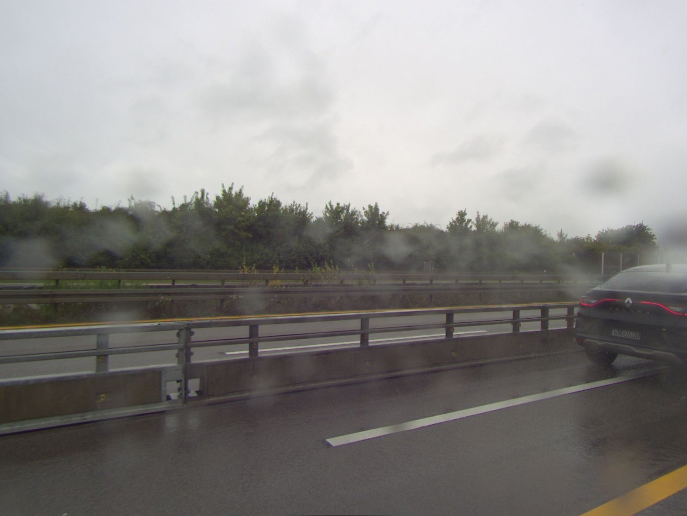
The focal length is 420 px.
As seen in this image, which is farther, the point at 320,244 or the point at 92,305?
the point at 320,244

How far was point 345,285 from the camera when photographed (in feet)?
45.9

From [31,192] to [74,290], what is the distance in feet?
96.6

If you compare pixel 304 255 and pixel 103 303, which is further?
pixel 304 255

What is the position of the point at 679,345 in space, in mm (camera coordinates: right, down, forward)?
(3792, 952, 4755)

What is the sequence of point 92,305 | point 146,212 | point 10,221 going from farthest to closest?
point 146,212 → point 10,221 → point 92,305

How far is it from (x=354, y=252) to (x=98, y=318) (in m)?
34.0

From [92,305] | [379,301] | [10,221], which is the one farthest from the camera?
[10,221]

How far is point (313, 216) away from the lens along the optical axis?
44.9m

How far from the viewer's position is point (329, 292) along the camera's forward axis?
13642 mm

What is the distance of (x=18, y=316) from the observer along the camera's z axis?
964cm

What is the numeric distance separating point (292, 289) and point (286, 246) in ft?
87.9

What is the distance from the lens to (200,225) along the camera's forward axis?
38.0 m

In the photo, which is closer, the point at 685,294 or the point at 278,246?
the point at 685,294

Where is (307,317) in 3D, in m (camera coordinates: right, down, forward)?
(-0.90, 1.44, 10.56)

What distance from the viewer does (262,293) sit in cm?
1256

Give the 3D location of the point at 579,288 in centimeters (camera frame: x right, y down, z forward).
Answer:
(309, 39, 553)

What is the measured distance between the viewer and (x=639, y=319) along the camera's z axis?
5.00 metres

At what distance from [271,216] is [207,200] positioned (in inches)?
234

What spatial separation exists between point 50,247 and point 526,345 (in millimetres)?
33854

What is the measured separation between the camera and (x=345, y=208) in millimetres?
45440

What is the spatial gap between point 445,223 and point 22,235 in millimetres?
44093

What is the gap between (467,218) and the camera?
177ft
